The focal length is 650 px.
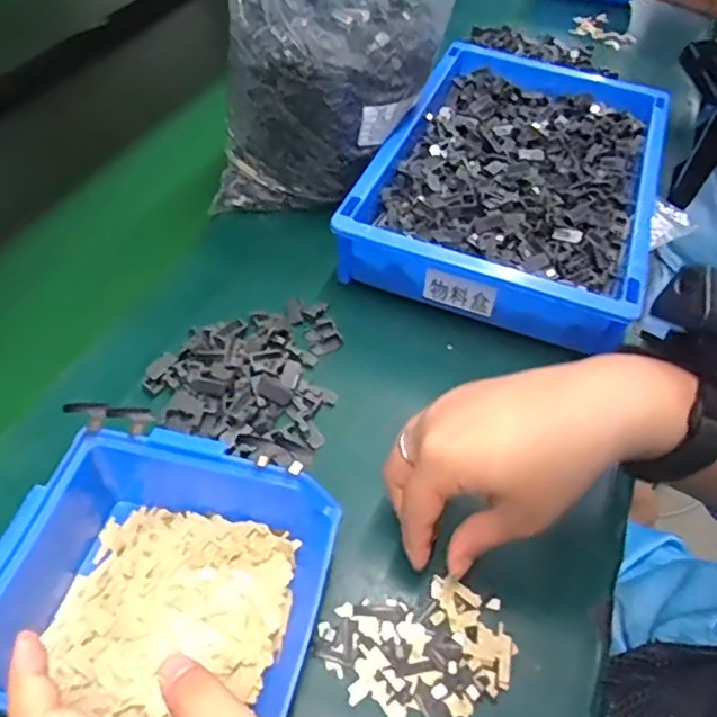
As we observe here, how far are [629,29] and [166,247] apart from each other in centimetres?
68.8

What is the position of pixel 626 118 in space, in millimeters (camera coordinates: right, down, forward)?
(248, -222, 580)

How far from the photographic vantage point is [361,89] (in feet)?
1.484

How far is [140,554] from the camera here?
1.159 feet

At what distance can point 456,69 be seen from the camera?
608 millimetres

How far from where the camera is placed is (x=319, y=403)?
1.388 ft

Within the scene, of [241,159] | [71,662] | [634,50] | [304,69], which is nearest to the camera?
[71,662]

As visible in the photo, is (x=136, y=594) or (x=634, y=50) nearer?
(x=136, y=594)

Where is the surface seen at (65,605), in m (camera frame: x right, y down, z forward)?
(-0.146, 0.122, 0.344)

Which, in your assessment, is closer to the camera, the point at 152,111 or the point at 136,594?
the point at 136,594

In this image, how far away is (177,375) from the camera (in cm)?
42.6

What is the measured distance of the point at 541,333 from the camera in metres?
0.451

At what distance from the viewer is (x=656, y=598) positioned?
0.453m

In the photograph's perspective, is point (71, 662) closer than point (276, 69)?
Yes

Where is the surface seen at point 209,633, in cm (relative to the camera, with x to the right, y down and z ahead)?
(-7.0, 12.9, 32.4)

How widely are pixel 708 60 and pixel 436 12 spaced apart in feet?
1.120

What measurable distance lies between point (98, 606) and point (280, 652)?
96 mm

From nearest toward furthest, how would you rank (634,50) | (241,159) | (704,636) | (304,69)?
1. (704,636)
2. (304,69)
3. (241,159)
4. (634,50)

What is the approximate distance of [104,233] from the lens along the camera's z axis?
0.561 m

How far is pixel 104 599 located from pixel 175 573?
3.5 cm

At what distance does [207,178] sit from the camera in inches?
21.57

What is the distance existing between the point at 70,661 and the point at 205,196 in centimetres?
35.8

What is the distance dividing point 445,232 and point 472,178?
66 mm
